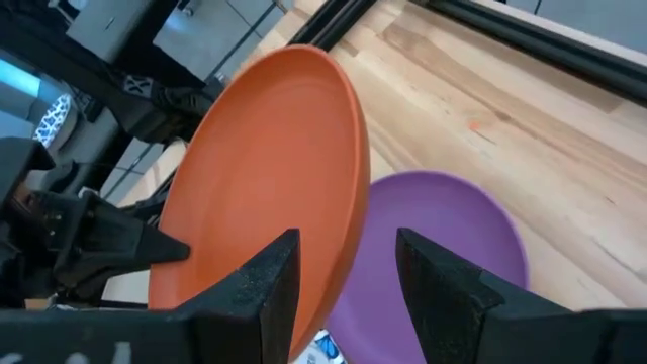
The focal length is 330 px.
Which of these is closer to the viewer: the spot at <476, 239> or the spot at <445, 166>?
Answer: the spot at <476, 239>
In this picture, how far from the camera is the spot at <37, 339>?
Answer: ~3.4 cm
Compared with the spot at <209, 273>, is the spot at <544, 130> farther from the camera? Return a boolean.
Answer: true
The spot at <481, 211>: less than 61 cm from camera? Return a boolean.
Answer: true
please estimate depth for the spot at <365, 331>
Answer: ~32.1 cm
